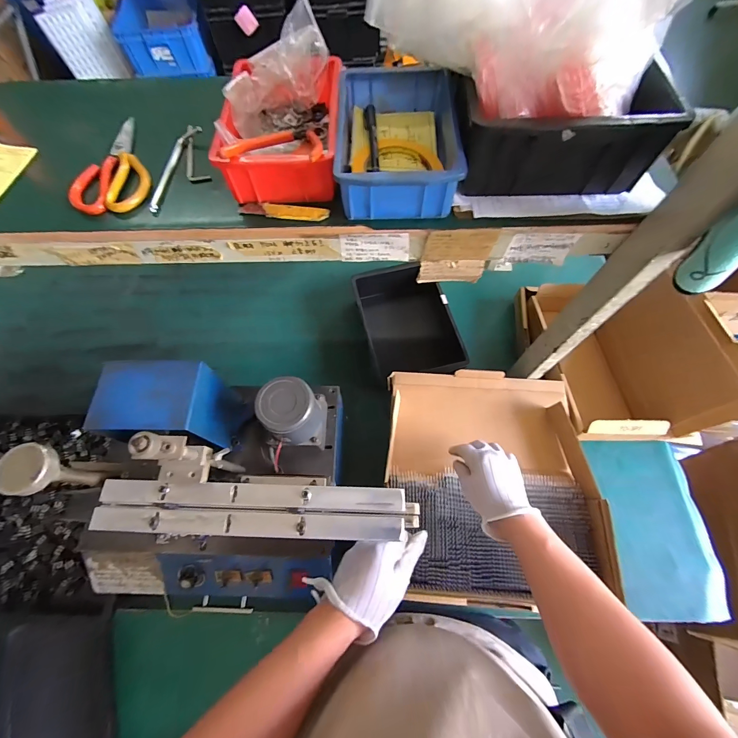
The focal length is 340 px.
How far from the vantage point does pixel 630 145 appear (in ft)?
1.085

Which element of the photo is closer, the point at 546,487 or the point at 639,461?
the point at 546,487

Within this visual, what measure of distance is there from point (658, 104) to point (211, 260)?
51.9cm

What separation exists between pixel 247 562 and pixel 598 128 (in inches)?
26.62

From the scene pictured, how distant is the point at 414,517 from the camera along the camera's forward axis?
397mm

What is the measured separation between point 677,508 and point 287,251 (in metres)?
0.851

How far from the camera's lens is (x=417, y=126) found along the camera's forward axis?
1.451ft

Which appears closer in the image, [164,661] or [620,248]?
[620,248]

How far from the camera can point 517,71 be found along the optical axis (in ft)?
1.014

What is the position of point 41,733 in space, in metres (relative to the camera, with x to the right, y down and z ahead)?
(-1.023, 1.137, 1.061)

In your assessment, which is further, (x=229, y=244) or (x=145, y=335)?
(x=145, y=335)

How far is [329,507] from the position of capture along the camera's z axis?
0.395 metres

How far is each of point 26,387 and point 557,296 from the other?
1252 mm

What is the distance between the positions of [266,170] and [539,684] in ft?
2.366

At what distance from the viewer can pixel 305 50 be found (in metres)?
0.406

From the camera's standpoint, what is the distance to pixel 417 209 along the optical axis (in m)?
0.380

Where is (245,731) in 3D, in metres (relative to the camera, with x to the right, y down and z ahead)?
(-0.102, 0.299, 0.282)

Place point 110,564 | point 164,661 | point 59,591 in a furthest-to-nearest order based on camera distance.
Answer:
point 164,661 → point 59,591 → point 110,564

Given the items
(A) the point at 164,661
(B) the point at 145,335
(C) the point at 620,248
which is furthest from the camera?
(A) the point at 164,661

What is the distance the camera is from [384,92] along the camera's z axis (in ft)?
1.426

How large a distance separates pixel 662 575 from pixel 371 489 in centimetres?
64.0

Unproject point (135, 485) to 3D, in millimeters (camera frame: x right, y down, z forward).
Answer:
(-282, 141, 412)

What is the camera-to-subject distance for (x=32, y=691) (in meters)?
1.091
